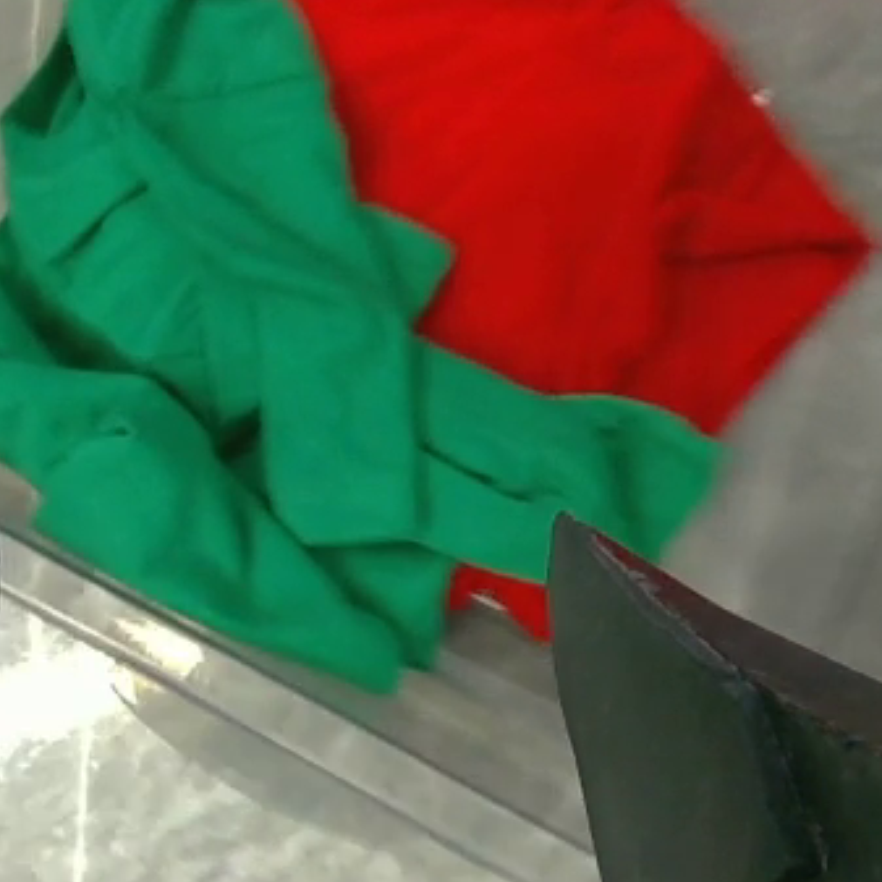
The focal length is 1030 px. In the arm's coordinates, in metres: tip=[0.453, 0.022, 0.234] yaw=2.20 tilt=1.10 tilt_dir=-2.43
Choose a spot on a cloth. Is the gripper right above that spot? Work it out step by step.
Cloth: pixel (535, 105)
Spot straight below the gripper: (379, 596)
Gap right in the image ≈ 0.056 m
Gap up in the image ≈ 0.170 m
Image right, in the arm's axes = (cos(yaw), sin(yaw)) = (cos(2.20), sin(2.20)) = (-0.589, 0.808)
Image up, in the arm's axes = (-sin(yaw), cos(yaw)) = (-0.808, -0.589)
Move = gap right × image right + gap up × image up = 0.056 × (-0.589, 0.808) + 0.170 × (-0.808, -0.589) = (-0.170, -0.055) m
New position = tip + move = (0.453, 0.022) + (-0.170, -0.055) = (0.283, -0.033) m
Length of the move = √((-0.170)² + (-0.055)²) = 0.179 m
Lined up (within 0.02 m)? 0.179 ≥ 0.02, so no
